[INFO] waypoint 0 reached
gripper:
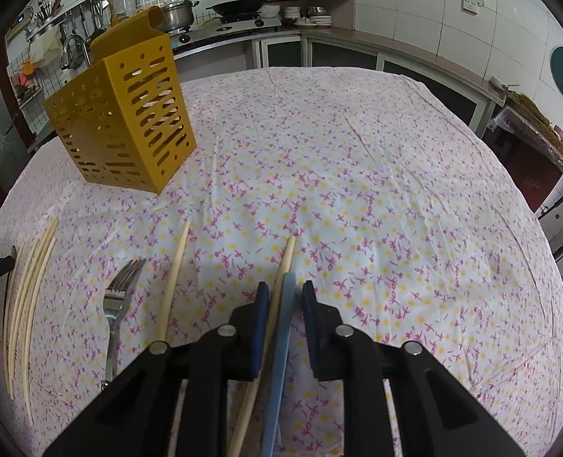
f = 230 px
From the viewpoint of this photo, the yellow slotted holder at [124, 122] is 12.6 cm away.
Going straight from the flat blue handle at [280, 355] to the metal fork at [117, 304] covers 10.9 cm.
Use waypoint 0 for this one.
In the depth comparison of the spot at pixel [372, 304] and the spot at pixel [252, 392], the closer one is the spot at pixel [252, 392].
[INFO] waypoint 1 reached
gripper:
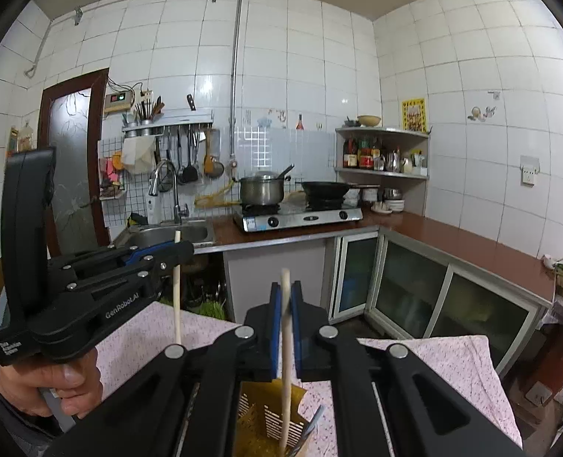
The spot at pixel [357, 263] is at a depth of 134.0 cm.
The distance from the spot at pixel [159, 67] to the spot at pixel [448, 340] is 196.3 cm.
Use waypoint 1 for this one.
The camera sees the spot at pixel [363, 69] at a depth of 161.5 cm.
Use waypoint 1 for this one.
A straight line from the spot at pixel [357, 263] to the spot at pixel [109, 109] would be 190.6 cm long.
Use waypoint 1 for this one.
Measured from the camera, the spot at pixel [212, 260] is 114.0 cm away.
